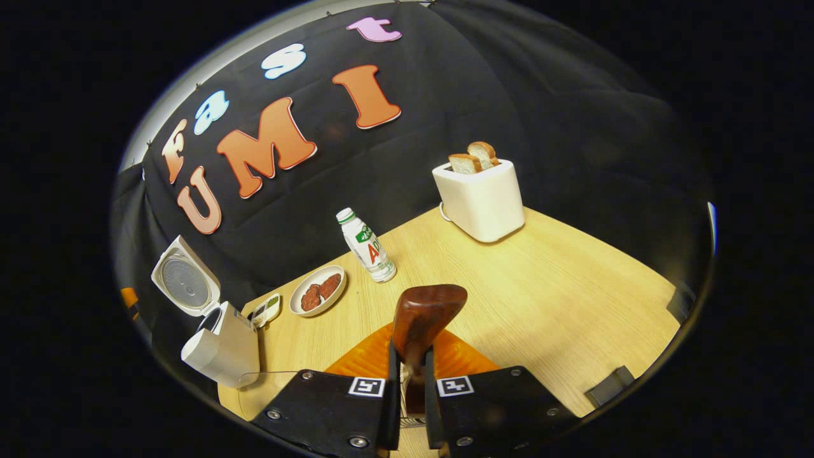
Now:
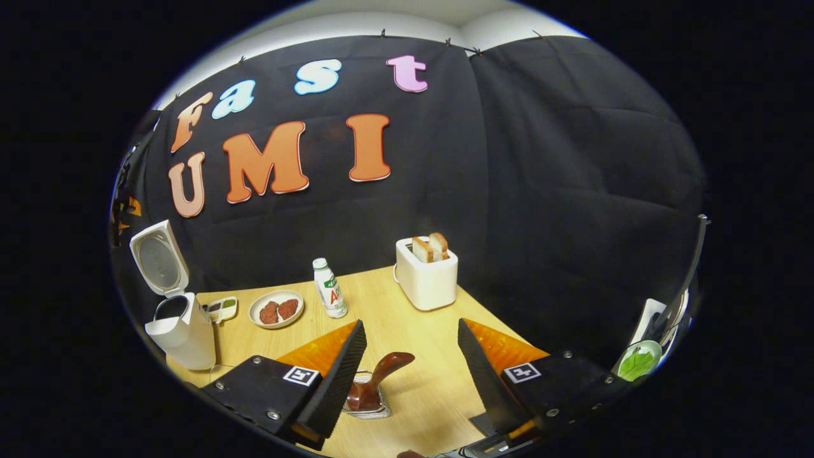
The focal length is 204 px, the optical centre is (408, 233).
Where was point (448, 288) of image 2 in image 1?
[512, 203]
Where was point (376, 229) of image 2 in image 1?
[408, 171]
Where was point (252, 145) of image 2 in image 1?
[246, 137]
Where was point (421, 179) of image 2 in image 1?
[436, 110]
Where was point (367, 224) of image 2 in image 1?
[395, 171]
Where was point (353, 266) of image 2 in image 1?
[394, 220]
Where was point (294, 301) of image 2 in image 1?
[335, 277]
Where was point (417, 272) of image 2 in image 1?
[467, 189]
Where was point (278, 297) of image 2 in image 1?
[320, 277]
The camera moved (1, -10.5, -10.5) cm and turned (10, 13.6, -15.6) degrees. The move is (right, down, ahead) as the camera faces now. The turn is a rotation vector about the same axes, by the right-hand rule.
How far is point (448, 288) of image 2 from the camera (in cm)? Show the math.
In image 1: (512, 203)
Lens distortion: too large to triangulate
Estimated depth: about 48.3 cm
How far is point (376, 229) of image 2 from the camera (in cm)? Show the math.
In image 1: (408, 171)
Lens distortion: too large to triangulate
Estimated depth: about 79.2 cm
